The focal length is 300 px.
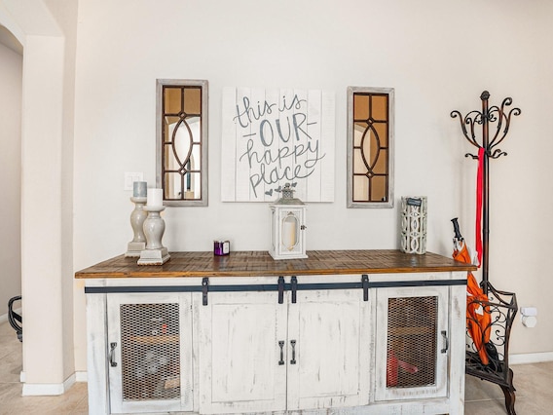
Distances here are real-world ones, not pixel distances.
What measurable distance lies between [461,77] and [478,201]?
0.91 metres

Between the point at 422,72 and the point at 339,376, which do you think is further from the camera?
the point at 422,72

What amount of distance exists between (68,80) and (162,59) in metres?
0.59

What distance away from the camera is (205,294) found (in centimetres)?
151

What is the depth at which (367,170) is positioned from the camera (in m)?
2.11

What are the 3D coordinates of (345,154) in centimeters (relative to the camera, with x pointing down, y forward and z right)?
(-37, 209, 47)

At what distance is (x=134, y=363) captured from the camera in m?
1.53

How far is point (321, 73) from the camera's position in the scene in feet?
6.83

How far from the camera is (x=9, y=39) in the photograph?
119 inches

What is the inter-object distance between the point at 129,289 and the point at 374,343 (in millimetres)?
1276

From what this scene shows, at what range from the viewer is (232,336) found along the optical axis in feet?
5.05

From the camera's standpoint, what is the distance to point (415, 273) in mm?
1611

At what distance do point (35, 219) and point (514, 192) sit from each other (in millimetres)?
3246

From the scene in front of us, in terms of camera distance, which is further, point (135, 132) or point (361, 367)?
point (135, 132)

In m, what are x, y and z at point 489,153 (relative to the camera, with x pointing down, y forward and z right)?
(-0.35, 1.98, 1.39)

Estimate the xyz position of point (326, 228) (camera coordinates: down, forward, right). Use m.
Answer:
(0.14, 2.10, 0.35)

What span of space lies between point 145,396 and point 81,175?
4.58 ft

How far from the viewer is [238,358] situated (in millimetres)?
1547

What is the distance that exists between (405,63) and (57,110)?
2302mm

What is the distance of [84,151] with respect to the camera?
2.01 m
